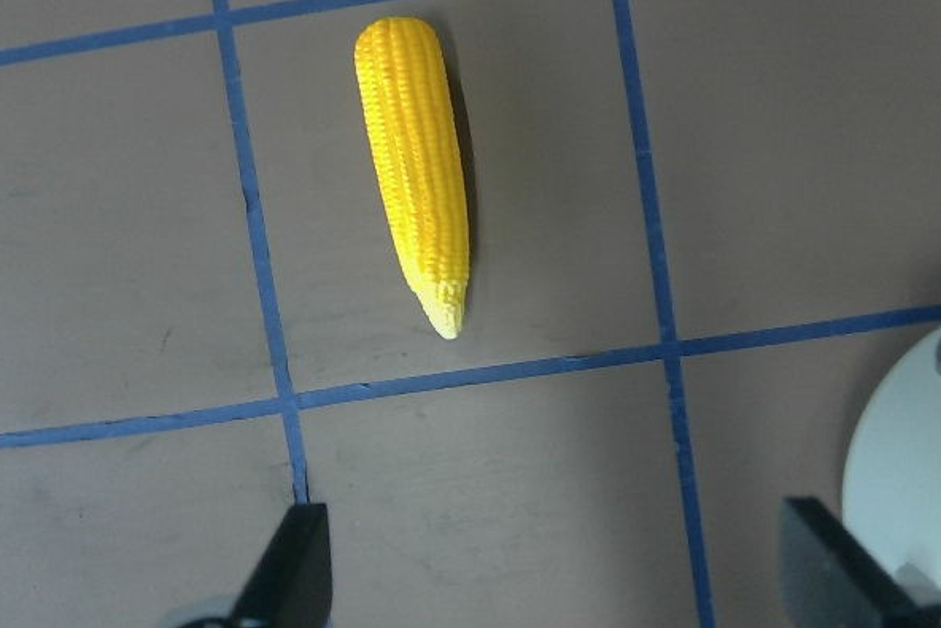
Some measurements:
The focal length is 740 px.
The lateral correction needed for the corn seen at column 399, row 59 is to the left.
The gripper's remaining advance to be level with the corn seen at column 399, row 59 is 24.9 centimetres.
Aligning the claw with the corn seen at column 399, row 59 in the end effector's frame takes 6.1 centimetres to the left and 13.6 centimetres up.
